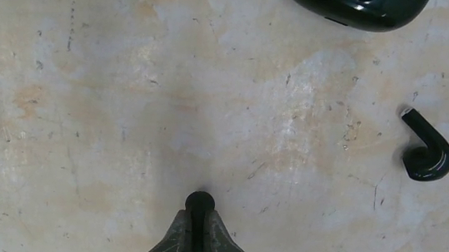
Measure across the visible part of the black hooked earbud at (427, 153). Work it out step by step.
Physical span ≈ 2.5 cm
Opposite edges: (426, 121), (429, 181)
Apparent span = √((429 - 426)² + (181 - 121)²) = 60 px
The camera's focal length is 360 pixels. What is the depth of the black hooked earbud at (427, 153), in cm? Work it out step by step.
Distance from the camera = focal length × physical span / apparent span = 360 × 2.5 / 60 = 15.0 cm
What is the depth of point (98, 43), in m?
0.14
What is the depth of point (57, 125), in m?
0.15
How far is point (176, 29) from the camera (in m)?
0.14
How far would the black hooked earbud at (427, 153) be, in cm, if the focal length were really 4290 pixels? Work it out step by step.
Distance from the camera = focal length × physical span / apparent span = 4290 × 2.5 / 60 = 178.8 cm
